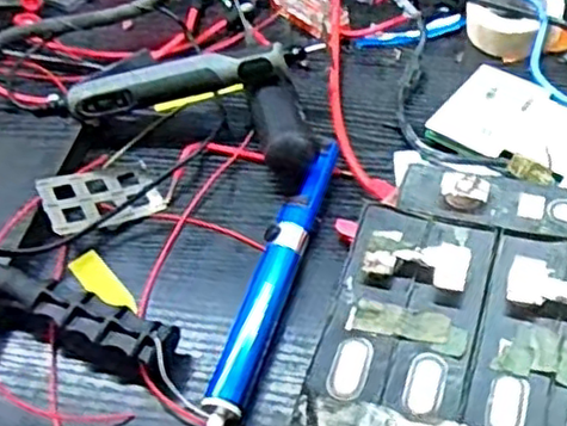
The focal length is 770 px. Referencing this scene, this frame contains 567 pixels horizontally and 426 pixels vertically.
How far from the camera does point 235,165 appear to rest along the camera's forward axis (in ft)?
1.60

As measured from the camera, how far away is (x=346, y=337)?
0.29 metres

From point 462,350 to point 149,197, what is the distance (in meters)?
0.24

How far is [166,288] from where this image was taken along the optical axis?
1.429ft

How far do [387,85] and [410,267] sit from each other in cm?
24.7

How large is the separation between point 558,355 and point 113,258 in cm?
27.7

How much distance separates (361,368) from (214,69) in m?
0.26

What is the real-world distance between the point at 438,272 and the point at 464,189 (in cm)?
4.3

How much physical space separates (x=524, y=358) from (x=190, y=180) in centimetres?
27.0

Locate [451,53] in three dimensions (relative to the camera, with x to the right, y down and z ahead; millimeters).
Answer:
(119, -113, 530)

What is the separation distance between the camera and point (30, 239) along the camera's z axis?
0.47 metres

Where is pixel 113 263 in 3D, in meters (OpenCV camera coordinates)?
(-0.095, 0.028, 0.462)

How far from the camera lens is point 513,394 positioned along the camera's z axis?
26.2 centimetres

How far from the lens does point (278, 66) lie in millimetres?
474

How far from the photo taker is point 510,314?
0.930ft

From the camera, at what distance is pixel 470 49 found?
528 mm

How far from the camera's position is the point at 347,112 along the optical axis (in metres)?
0.51

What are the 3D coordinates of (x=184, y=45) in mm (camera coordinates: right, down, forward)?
(-67, -117, 548)
